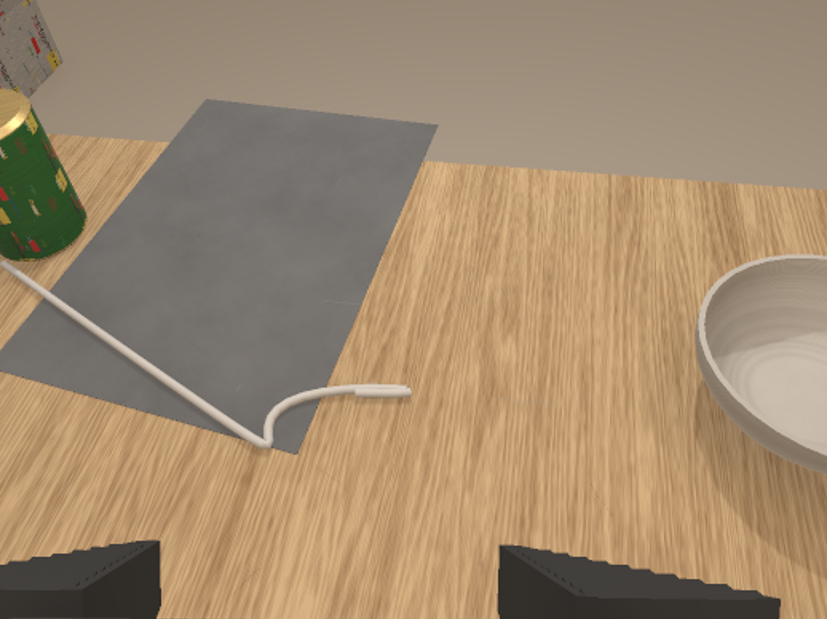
Query: Before approaching the bowl at pixel x=778, y=354, how far must I move horizontally and vertically to be lined up (centimeters)?
Result: About 26.1 centimeters to the right and 2.2 centimeters up.
Query: From the tips of the fingers, how far is it to the spot at x=323, y=375 (centimeters)?
Result: Something like 26.2 centimeters.
Query: I need the distance from the fingertips to the can at pixel x=7, y=173. Report lengths in centimeters.
Result: Looks like 40.4 centimeters.
Query: What's the distance from the claw tips to the spot at x=462, y=262 (centimeters)?
Result: I estimate 34.0 centimeters.
Query: Checking alignment with the spot at x=120, y=420: does the arm go left or right?
Result: left
Query: From the fingertips, how far forward (along the gripper axis) is the spot at x=120, y=420 (centimeters)?
Result: 25.4 centimeters in the pointing direction.
